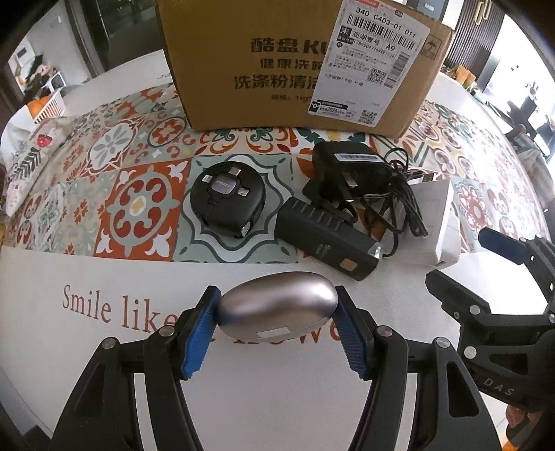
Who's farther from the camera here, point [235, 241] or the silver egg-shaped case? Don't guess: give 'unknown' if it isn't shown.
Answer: Between the silver egg-shaped case and point [235, 241], the one that lies farther from the camera is point [235, 241].
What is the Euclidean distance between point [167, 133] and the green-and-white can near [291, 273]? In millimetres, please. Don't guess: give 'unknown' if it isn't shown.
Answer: unknown
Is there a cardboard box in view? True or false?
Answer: True
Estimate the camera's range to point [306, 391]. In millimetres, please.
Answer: Point [306, 391] lies at roughly 114 mm from the camera.
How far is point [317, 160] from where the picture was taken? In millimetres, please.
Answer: Along the camera's viewing axis, point [317, 160] is 154 mm out.
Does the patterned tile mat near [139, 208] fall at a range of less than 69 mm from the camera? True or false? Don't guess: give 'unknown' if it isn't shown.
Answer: False
